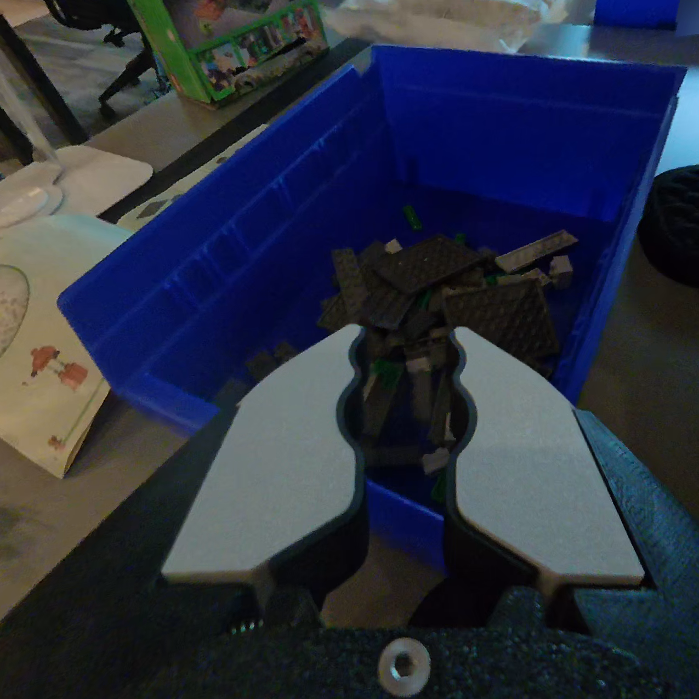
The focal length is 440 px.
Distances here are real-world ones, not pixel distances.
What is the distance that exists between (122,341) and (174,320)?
1.12 inches

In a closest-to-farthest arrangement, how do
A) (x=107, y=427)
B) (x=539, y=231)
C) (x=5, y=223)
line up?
(x=107, y=427) → (x=539, y=231) → (x=5, y=223)

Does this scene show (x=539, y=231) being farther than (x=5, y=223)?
No

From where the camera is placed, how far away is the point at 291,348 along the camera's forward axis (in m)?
0.297

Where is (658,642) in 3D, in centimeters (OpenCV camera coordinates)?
(3.9, 3.7, 4.9)

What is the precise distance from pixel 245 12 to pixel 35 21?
4.544 metres

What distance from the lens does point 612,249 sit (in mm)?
193

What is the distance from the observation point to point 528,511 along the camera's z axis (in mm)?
67

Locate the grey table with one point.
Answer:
(683,406)

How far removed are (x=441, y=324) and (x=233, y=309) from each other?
12.7 cm

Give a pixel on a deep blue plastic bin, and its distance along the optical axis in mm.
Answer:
(250, 246), 285 mm

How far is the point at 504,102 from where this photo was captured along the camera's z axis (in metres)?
0.301

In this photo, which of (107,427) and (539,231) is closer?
(107,427)

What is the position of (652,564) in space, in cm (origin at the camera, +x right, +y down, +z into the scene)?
(4.4, 3.1, 5.7)

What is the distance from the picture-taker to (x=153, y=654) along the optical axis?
56mm

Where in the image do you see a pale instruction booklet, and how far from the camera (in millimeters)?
(0, 349), 322 millimeters

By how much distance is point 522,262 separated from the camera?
289mm

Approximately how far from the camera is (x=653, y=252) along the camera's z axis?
0.278m

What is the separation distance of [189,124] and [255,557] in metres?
0.597

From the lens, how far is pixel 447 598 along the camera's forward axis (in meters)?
0.186
